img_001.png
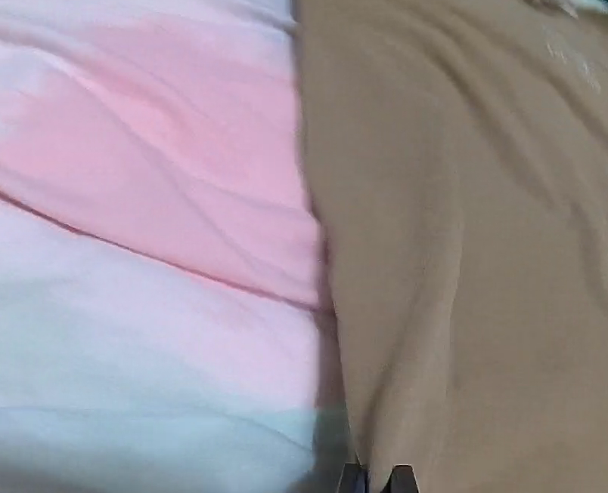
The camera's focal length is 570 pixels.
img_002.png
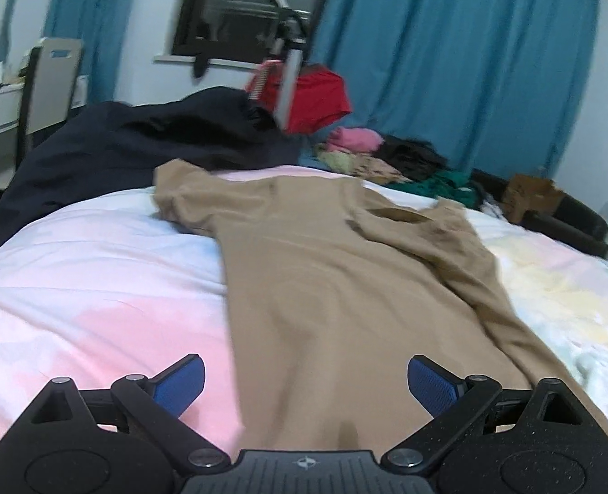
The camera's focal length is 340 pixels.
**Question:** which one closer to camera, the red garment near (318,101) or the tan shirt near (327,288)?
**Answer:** the tan shirt

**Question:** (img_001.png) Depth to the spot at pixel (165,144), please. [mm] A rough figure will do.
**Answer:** approximately 269 mm

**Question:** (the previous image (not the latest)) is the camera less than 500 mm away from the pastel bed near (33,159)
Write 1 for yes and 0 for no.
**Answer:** 1

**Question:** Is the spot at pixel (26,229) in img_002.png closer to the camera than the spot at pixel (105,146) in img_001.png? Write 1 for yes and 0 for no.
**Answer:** 0

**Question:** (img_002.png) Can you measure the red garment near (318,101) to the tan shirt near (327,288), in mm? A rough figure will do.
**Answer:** approximately 1060 mm

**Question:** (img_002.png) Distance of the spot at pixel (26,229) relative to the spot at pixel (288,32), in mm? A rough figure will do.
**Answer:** approximately 911 mm

